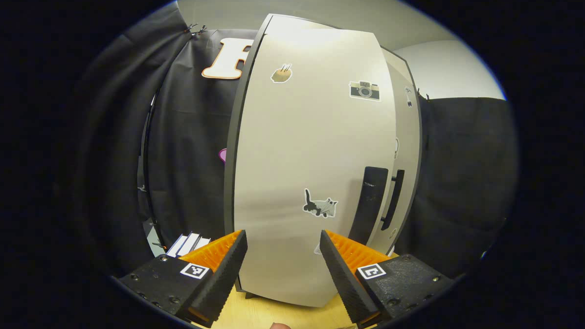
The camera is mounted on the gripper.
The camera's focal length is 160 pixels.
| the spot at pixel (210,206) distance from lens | 0.58 m |
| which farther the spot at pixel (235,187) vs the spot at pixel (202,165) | the spot at pixel (202,165) |
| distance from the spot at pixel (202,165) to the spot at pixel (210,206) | 0.20 m |
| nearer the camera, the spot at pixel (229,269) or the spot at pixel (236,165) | the spot at pixel (229,269) |
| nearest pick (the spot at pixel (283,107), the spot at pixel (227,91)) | the spot at pixel (283,107) |
